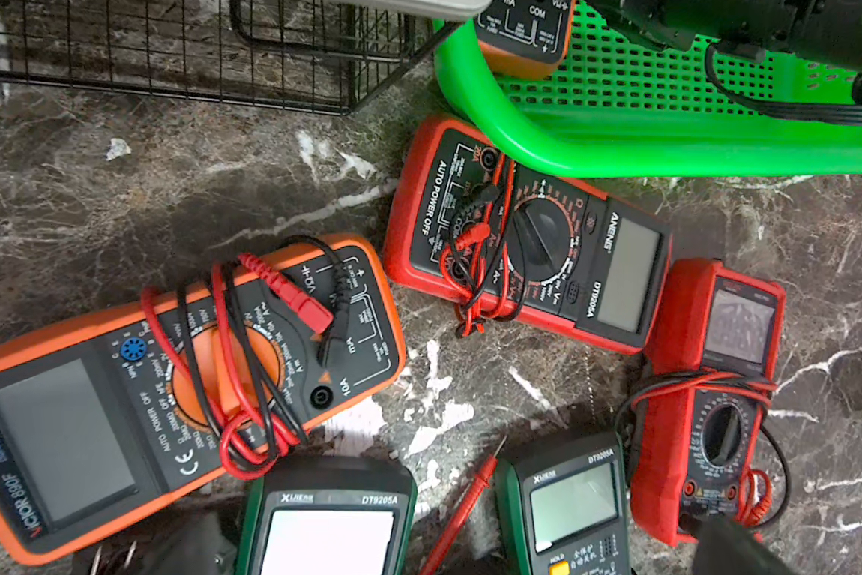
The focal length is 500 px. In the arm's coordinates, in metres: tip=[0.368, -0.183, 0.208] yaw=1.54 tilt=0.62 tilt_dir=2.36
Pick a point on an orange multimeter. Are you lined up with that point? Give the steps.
Orange multimeter: at (79, 434)
Going straight down, the gripper lands at: (311, 370)
Offset right in the picture ~ -0.088 m
Offset up in the picture ~ -0.016 m
Picture right, in the arm's axes = (cos(yaw), sin(yaw)) = (cos(1.54), sin(1.54)) = (0.031, 1.000)
Picture up, in the arm's axes = (-sin(yaw), cos(yaw)) = (-1.000, 0.031)
Move = offset right * picture right + offset up * picture up = -0.088 * (0.031, 1.000) + (-0.016) * (-1.000, 0.031) = (0.013, -0.088) m
New position = tip + move = (0.368, -0.183) + (0.013, -0.088) = (0.381, -0.271) m
Distance to move = sqrt(0.013**2 + (-0.088)**2) = 0.089 m
Lined up (within 0.02 m)? 0.089 >= 0.02, so no
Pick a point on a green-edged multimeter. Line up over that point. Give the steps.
Green-edged multimeter: at (330, 509)
Going straight down, the gripper lands at: (311, 370)
Offset right in the picture ~ 0.011 m
Offset up in the picture ~ -0.072 m
Picture right, in the arm's axes = (cos(yaw), sin(yaw)) = (cos(1.54), sin(1.54)) = (0.031, 1.000)
Picture up, in the arm's axes = (-sin(yaw), cos(yaw)) = (-1.000, 0.031)
Move = offset right * picture right + offset up * picture up = 0.011 * (0.031, 1.000) + (-0.072) * (-1.000, 0.031) = (0.072, 0.009) m
New position = tip + move = (0.368, -0.183) + (0.072, 0.009) = (0.440, -0.174) m
Distance to move = sqrt(0.072**2 + 0.009**2) = 0.073 m
Lined up already (within 0.02 m)? 0.073 >= 0.02, so no
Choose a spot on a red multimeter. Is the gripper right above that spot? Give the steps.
Red multimeter: at (509, 240)
Going straight down, the gripper lands at: (311, 370)
Offset right in the picture ~ 0.106 m
Offset up in the picture ~ 0.055 m
Picture right, in the arm's axes = (cos(yaw), sin(yaw)) = (cos(1.54), sin(1.54)) = (0.031, 1.000)
Picture up, in the arm's axes = (-sin(yaw), cos(yaw)) = (-1.000, 0.031)
Move = offset right * picture right + offset up * picture up = 0.106 * (0.031, 1.000) + 0.055 * (-1.000, 0.031) = (-0.052, 0.108) m
New position = tip + move = (0.368, -0.183) + (-0.052, 0.108) = (0.316, -0.075) m
Distance to move = sqrt((-0.052)**2 + 0.108**2) = 0.120 m
Lined up (within 0.02 m)? 0.120 >= 0.02, so no
